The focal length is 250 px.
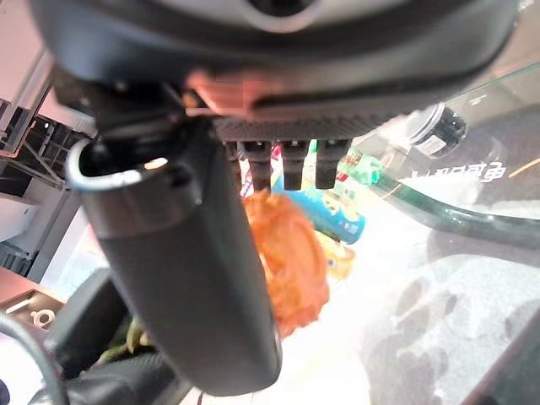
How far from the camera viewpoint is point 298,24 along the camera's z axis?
0.042 metres

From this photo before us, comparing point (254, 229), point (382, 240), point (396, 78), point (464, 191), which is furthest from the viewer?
point (382, 240)

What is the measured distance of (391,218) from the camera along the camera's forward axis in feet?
1.336

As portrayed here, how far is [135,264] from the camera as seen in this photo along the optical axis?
0.201 feet

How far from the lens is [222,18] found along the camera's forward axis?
0.137 ft

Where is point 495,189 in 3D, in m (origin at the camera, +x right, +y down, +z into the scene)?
(0.263, -0.023, 0.292)

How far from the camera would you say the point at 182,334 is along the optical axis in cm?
7.5

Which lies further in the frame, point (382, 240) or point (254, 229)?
point (382, 240)

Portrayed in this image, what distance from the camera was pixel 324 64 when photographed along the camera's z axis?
4.6 centimetres

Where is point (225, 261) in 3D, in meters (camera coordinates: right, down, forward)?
(-0.011, 0.014, 0.067)

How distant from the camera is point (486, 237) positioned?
0.274m

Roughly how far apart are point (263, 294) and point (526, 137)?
375mm

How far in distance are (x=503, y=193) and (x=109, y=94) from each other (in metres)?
0.374

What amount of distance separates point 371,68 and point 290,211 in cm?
10.2

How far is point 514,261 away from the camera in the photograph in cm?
23.6

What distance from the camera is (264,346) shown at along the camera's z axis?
88mm

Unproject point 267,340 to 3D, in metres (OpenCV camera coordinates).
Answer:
(0.000, 0.046, 0.089)

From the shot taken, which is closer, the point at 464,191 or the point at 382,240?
the point at 464,191

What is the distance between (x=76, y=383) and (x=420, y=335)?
313mm

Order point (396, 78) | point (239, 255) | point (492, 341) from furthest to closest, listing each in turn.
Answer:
1. point (492, 341)
2. point (239, 255)
3. point (396, 78)

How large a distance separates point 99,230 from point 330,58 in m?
0.059

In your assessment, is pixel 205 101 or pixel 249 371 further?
pixel 249 371

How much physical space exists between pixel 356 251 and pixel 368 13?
0.432m
